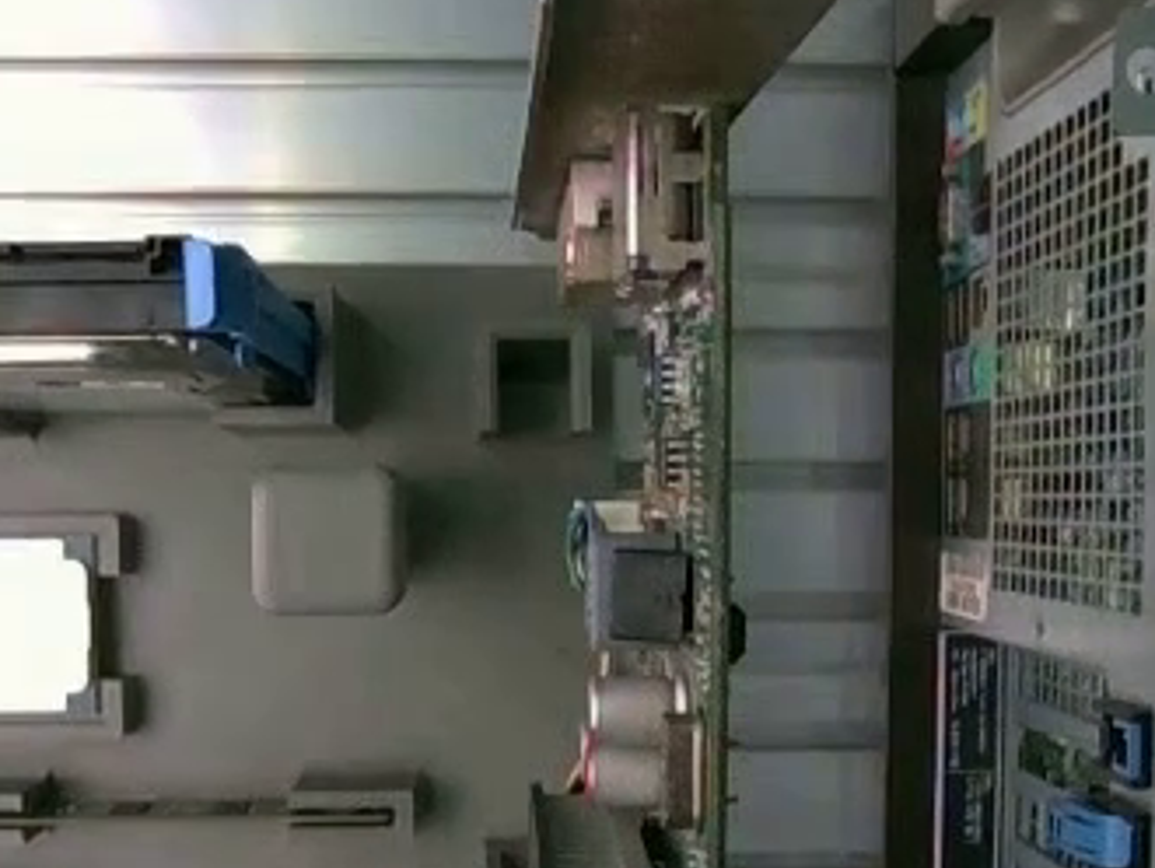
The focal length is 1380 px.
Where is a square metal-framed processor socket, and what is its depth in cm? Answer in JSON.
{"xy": [19, 586], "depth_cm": 39.3}
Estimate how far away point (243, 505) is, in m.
0.41
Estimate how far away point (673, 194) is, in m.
0.12
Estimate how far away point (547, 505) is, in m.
0.41
